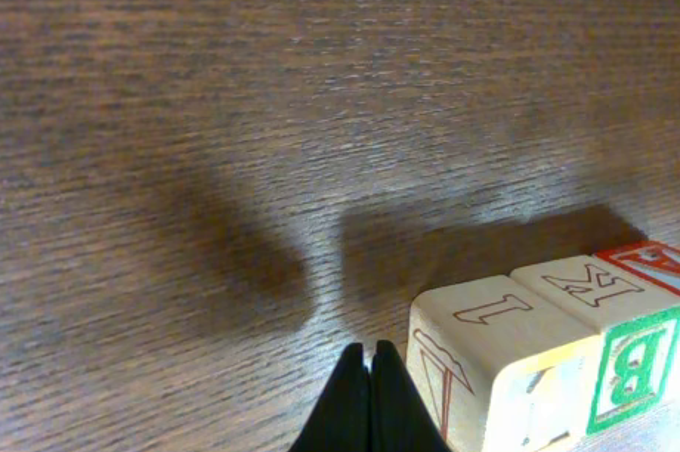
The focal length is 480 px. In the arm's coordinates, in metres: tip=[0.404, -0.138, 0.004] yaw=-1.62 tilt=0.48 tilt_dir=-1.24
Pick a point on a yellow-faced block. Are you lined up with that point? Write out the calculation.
Yellow-faced block: pixel (487, 364)
Where the gripper would land: (340, 328)
Offset right in the image ≈ 0.020 m
Offset up in the image ≈ 0.003 m
Image right, in the arm's axes = (cos(yaw), sin(yaw)) = (cos(-1.62), sin(-1.62)) = (-0.049, -0.999)
Image up, in the arm's axes = (-sin(yaw), cos(yaw)) = (0.999, -0.049)
Move = offset right × image right + offset up × image up = 0.020 × (-0.049, -0.999) + 0.003 × (0.999, -0.049) = (0.002, -0.020) m
New position = tip + move = (0.404, -0.138) + (0.002, -0.020) = (0.406, -0.158) m
Length of the move = √(0.002² + (-0.020)²) = 0.02010 m
Lined up (within 0.02 m)? 0.02010 ≥ 0.02, so no
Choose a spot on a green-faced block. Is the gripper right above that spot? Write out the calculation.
Green-faced block: pixel (634, 365)
Where the gripper would land: (340, 328)
Offset right in the image ≈ 0.063 m
Offset up in the image ≈ -0.009 m
Image right, in the arm's axes = (cos(yaw), sin(yaw)) = (cos(-1.62), sin(-1.62)) = (-0.049, -0.999)
Image up, in the arm's axes = (-sin(yaw), cos(yaw)) = (0.999, -0.049)
Move = offset right × image right + offset up × image up = 0.063 × (-0.049, -0.999) + (-0.009) × (0.999, -0.049) = (-0.012, -0.062) m
New position = tip + move = (0.404, -0.138) + (-0.012, -0.062) = (0.392, -0.200) m
Length of the move = √((-0.012)² + (-0.062)²) = 0.063 m
Lined up (within 0.02 m)? 0.063 ≥ 0.02, so no
